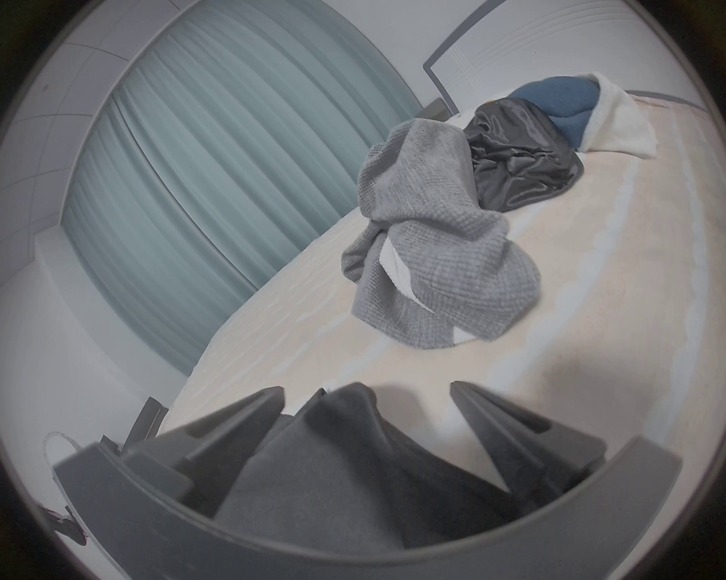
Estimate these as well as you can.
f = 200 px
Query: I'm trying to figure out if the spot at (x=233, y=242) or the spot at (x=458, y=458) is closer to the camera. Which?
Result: spot at (x=458, y=458)
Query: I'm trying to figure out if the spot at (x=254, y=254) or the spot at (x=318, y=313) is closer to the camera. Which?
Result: spot at (x=318, y=313)
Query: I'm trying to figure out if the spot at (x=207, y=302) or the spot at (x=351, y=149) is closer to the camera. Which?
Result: spot at (x=351, y=149)
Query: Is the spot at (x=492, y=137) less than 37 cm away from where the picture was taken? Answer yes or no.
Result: Yes
